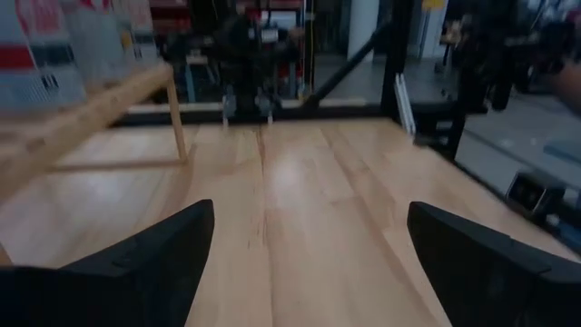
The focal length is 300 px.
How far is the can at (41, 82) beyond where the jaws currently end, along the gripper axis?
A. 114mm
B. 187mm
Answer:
A
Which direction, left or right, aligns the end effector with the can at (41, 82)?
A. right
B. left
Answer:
B
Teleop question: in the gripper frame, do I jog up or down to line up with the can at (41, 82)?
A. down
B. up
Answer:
B
